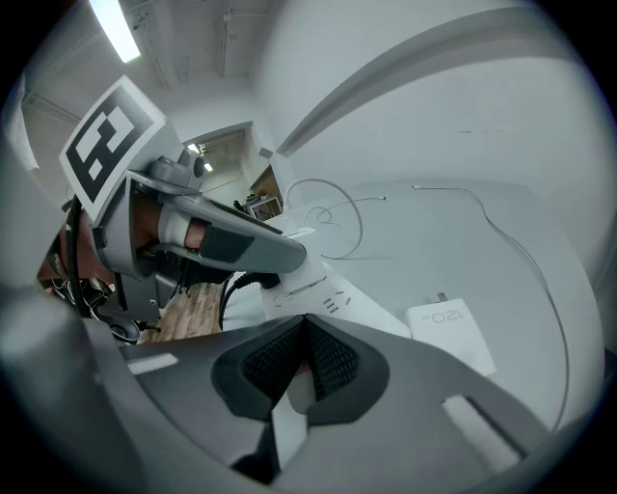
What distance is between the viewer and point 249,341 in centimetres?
6.8

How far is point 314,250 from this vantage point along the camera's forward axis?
5.09 inches

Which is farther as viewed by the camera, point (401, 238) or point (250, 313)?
point (401, 238)

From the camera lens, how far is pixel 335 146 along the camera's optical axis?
1.273 metres

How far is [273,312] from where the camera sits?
0.456 ft

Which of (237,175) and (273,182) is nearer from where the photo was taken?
(273,182)

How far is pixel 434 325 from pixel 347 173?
1.483 m

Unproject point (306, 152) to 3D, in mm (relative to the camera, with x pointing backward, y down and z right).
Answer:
(-1818, -1272, -37)

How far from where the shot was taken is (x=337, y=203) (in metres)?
0.630

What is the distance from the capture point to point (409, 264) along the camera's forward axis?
0.570 feet

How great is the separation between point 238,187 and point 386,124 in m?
5.780

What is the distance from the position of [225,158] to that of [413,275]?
6573mm

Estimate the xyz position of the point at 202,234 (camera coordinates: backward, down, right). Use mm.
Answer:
(-73, -6, -61)

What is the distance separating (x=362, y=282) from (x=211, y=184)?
21.205 feet

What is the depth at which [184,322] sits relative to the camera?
57.30 inches

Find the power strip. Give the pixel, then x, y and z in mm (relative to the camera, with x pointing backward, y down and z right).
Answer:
(317,288), at (-145, 45, 9)

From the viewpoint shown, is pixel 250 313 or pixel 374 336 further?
pixel 250 313

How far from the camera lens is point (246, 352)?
5.8 centimetres
